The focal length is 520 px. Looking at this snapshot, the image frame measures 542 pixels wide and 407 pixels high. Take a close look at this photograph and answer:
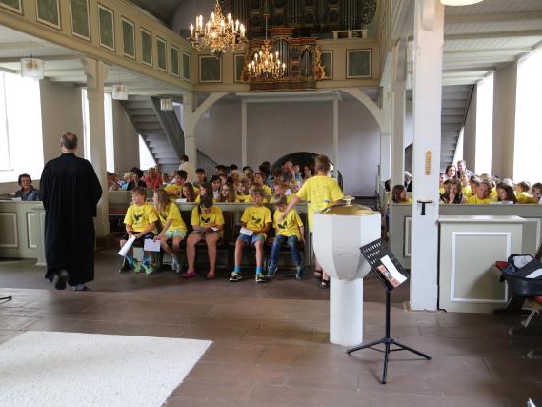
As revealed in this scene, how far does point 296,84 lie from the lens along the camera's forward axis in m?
13.8

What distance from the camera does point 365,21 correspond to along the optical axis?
618 inches

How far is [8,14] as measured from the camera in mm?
6602

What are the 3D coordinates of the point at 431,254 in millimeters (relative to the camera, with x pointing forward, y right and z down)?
(4983, 1545, 485)

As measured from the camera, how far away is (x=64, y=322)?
4782 mm

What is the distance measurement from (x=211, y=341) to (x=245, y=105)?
12.4 m

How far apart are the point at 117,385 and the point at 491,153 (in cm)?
1239

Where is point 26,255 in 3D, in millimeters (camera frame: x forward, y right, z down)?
(8227, -3925, 840)

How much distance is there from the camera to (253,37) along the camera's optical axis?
16.1 meters

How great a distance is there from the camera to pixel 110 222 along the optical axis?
406 inches

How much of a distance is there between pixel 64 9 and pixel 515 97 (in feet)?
30.6

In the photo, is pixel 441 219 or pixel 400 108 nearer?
pixel 441 219

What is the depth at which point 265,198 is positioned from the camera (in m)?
7.69

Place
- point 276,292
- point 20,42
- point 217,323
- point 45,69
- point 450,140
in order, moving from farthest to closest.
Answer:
point 450,140, point 45,69, point 20,42, point 276,292, point 217,323

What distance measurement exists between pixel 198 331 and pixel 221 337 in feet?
0.93

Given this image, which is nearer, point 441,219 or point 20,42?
point 441,219

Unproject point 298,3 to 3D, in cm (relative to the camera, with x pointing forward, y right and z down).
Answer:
(1592, 85, -616)

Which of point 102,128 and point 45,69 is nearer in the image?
point 102,128

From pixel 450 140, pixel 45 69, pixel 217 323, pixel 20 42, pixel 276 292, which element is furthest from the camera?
pixel 450 140

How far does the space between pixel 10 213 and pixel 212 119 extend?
40.5 feet

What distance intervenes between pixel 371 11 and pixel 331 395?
47.6ft

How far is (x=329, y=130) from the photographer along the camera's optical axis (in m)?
19.3

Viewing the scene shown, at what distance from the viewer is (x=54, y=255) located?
566cm
